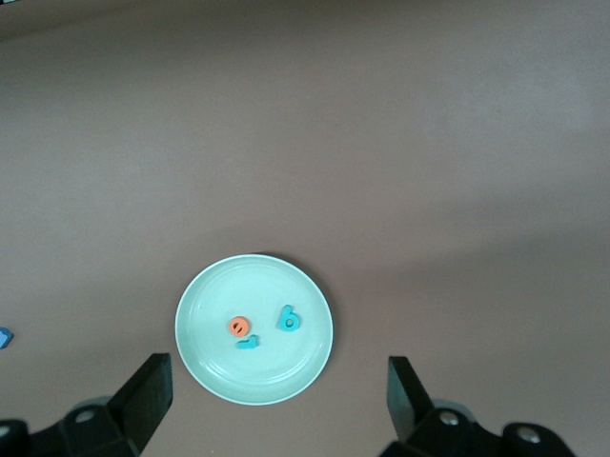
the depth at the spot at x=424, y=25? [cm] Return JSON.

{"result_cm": 43.3}

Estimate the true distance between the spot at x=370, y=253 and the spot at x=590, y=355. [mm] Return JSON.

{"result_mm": 320}

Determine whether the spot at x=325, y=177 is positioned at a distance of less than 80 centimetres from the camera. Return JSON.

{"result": true}

